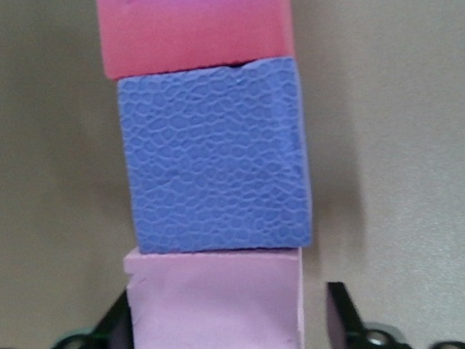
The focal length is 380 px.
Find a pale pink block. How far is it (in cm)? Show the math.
Position in the image: (214, 315)
Edge pixels: (133, 319), (298, 319)
Apparent size = 298 - 133 = 165 px
Physical size ≈ 5.7 cm
Distance = focal length * physical size / apparent size = 380 * 5.7 / 165 = 13.1 cm
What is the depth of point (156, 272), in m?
0.126
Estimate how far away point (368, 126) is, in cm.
16.9
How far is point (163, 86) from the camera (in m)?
0.119
